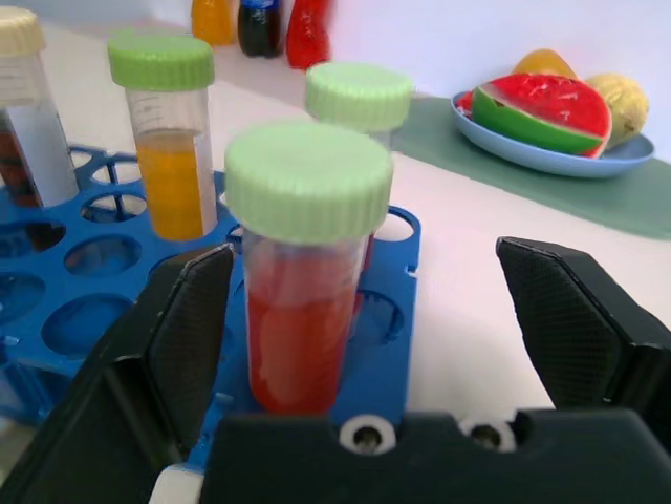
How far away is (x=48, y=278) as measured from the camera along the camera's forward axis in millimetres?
147

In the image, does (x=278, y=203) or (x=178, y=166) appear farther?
(x=178, y=166)

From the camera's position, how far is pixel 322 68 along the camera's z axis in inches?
5.13

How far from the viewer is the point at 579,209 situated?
33.9cm

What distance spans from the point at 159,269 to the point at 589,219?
0.346 meters

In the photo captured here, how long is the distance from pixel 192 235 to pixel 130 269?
0.094ft

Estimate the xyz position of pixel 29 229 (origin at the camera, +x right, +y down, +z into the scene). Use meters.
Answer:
(-0.126, -0.008, 0.174)

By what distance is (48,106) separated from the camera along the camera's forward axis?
0.165 metres

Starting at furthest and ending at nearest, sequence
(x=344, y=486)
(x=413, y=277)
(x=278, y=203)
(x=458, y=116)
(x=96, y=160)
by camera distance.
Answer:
1. (x=458, y=116)
2. (x=96, y=160)
3. (x=413, y=277)
4. (x=278, y=203)
5. (x=344, y=486)

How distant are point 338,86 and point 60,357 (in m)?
0.114

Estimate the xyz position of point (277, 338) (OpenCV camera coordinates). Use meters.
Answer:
(-0.012, 0.021, 0.096)

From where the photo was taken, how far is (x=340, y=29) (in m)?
0.589

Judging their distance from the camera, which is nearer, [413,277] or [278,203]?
[278,203]

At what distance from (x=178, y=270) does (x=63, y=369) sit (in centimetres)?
7.0

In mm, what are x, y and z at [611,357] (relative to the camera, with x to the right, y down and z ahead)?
(44, 17, 64)

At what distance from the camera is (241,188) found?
68mm

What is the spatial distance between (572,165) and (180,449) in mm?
374

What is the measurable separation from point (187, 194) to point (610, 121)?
375 millimetres

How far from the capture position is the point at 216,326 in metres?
0.093

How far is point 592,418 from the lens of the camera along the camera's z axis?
5.0 cm

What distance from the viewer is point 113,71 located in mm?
135

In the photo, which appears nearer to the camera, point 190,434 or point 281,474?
point 281,474

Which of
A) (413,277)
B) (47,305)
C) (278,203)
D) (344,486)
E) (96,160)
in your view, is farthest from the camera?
(96,160)
